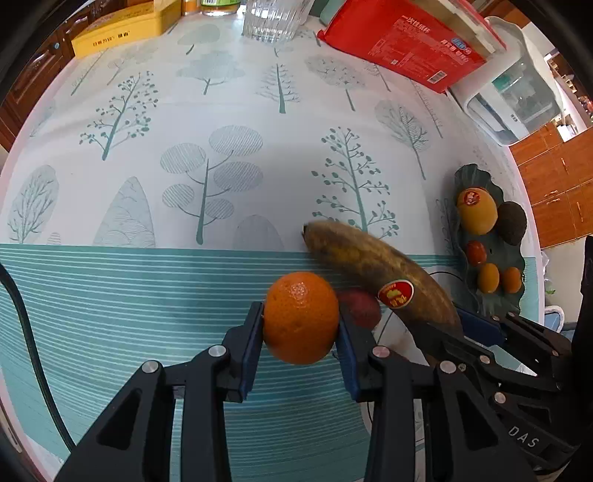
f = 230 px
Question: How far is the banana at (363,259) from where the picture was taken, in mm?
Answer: About 136mm from the camera.

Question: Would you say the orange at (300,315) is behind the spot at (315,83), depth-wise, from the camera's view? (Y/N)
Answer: N

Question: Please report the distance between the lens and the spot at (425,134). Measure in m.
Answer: Approximately 0.250m.

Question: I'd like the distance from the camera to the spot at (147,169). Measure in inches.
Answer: It's roughly 5.6in from the lens.

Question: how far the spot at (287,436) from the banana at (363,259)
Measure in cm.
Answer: That's roughly 14.4cm.

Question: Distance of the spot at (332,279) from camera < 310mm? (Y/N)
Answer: Y

